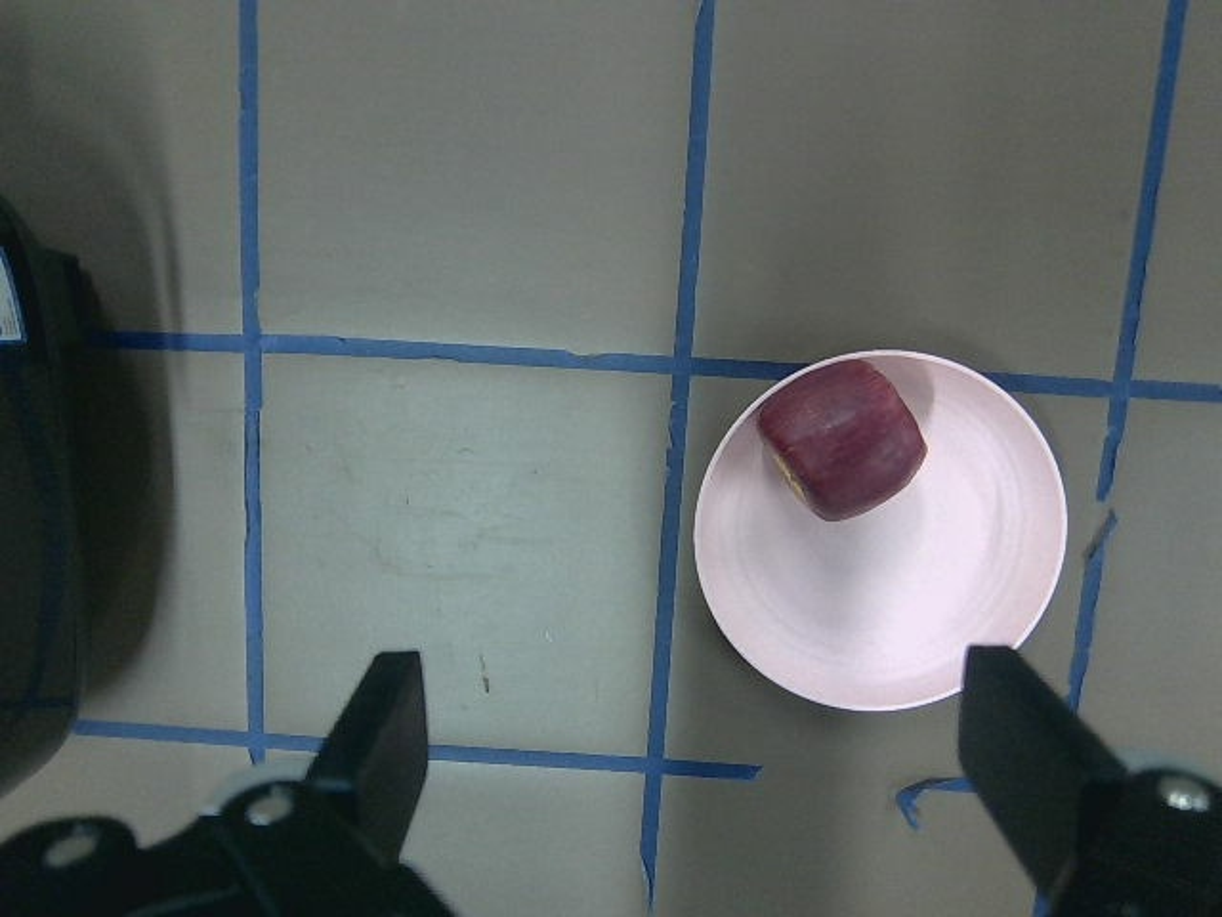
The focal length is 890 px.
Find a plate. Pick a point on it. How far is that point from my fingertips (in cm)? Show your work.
Where the fingertips would meet: at (690, 672), depth ≈ 15.9 cm
Plate: at (860, 612), depth ≈ 50.3 cm
Forward = object depth - fingertip depth = 50.3 - 15.9 = 34.4 cm
Right of the fingertips ≈ 12.0 cm
Down from the fingertips ≈ 5.0 cm
Total distance = √(forward² + right² + down²) = √(34.4² + 12.0² + 5.0²) = 36.8 cm
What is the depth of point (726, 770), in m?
0.53
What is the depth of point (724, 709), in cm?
51.9
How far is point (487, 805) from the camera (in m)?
0.53
